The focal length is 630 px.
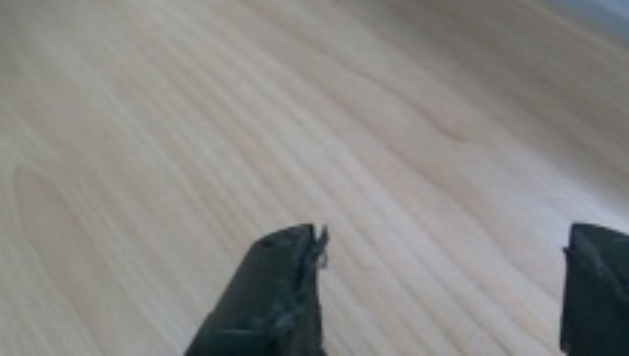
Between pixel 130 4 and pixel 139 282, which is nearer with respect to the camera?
pixel 139 282

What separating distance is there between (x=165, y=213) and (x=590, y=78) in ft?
0.51

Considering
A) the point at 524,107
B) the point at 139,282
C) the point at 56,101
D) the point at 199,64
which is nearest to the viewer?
the point at 524,107

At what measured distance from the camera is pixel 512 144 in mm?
185

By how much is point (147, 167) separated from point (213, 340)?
187mm

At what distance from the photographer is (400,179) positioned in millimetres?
198

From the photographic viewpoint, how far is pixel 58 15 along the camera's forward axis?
1.027 feet

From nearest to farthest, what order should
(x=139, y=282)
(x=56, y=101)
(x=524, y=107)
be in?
1. (x=524, y=107)
2. (x=139, y=282)
3. (x=56, y=101)

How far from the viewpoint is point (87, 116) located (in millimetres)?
278

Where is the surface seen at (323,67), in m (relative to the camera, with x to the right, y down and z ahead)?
(0.004, -0.039, 0.230)

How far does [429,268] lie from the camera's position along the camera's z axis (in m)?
0.18

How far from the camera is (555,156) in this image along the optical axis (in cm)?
17.7

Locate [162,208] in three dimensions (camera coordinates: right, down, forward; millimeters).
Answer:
(-55, 12, 240)

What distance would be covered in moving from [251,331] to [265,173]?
153 mm

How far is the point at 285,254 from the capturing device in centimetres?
9.3

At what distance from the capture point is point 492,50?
0.20 metres

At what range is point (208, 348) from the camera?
0.07m

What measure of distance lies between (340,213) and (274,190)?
0.03 metres

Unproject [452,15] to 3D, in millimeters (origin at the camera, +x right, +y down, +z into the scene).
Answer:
(47, -54, 212)

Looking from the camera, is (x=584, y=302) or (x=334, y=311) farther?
(x=334, y=311)

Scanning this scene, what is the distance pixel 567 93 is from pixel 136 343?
0.543ft

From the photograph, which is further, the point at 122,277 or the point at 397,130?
the point at 122,277
